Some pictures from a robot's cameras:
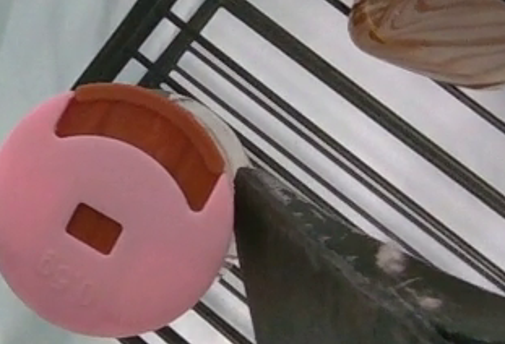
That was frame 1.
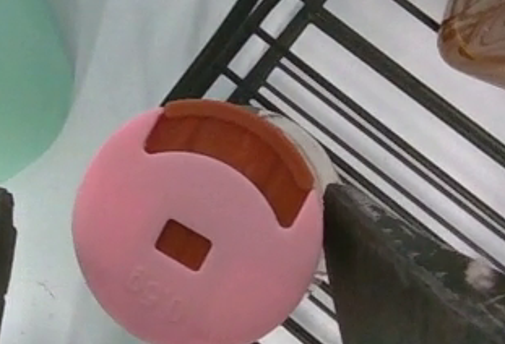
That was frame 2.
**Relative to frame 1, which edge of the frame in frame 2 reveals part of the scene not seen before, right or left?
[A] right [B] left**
[B] left

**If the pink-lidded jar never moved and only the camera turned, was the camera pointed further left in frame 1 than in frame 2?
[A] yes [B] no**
[B] no

